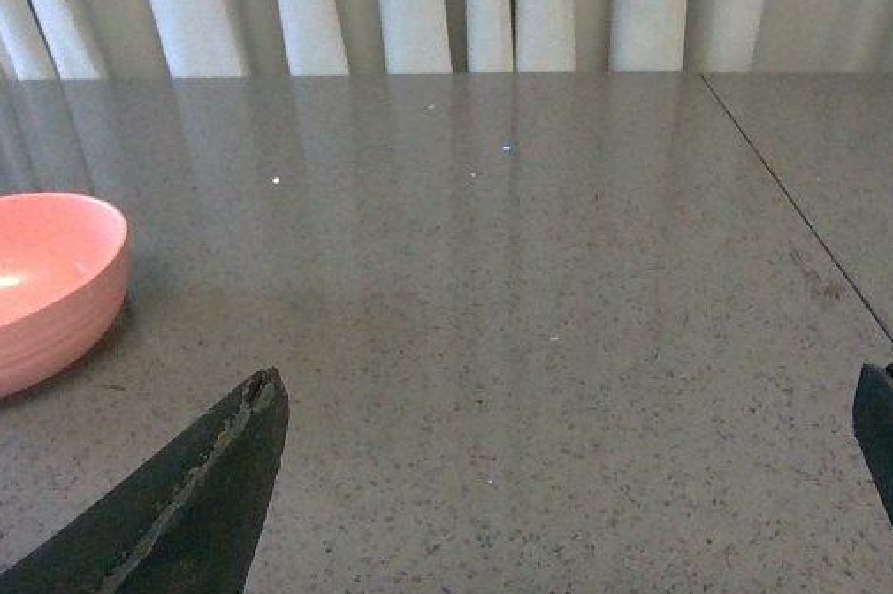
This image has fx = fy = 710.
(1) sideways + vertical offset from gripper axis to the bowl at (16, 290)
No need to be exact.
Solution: It's 268 mm left and 152 mm down.
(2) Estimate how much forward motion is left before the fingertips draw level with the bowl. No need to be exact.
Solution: 235 mm ahead.
